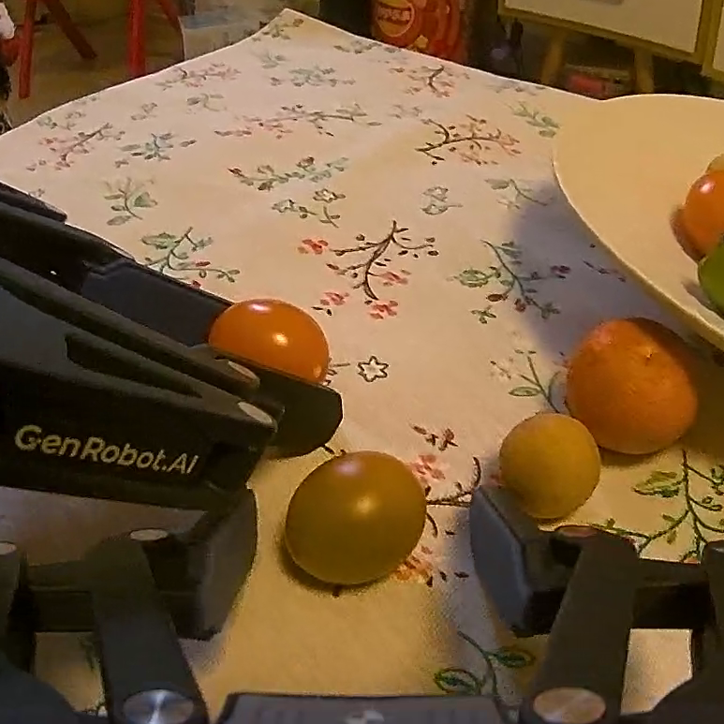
From the image, the width of the yellow-brown tomato is estimated at 0.034 meters.
